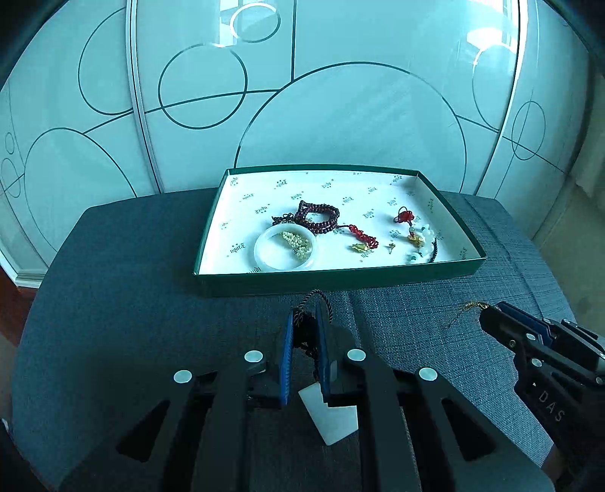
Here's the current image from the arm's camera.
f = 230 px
**Question:** How far is the gold charm at column 361, row 248 to the tiny stud at column 390, row 248?
[A] 192 mm
[B] 89 mm
[C] 41 mm
**Answer:** C

**Question:** What's the distance to the shallow green box at column 333, row 278 from the camera position?
[A] 91 mm
[B] 210 mm
[C] 138 mm
[D] 320 mm
**Answer:** B

**Question:** Calculate the distance from point column 127, row 329 to the red knot at column 405, row 218.
[A] 796 mm
[B] 364 mm
[C] 1742 mm
**Answer:** B

**Question:** When you look at this photo, can you tell me which of the two, point column 269, row 148 or the gold charm at column 361, row 248, is positioned farther away from the camera that took it?
[A] the gold charm at column 361, row 248
[B] point column 269, row 148
**Answer:** B

**Question:** quick check: the red knot at column 405, row 218 or point column 368, row 172 closer to cam?
[A] point column 368, row 172
[B] the red knot at column 405, row 218
**Answer:** B

**Question:** Which is further off, the tiny stud at column 390, row 248 or point column 127, row 329?
[A] point column 127, row 329
[B] the tiny stud at column 390, row 248
**Answer:** B

**Question:** What's the range from the camera to point column 183, row 131?
[A] 150 mm
[B] 312 mm
[C] 217 mm
**Answer:** B

**Question:** How much distance separates the camera from point column 391, row 191?
[A] 811 mm
[B] 368 mm
[C] 546 mm
**Answer:** B

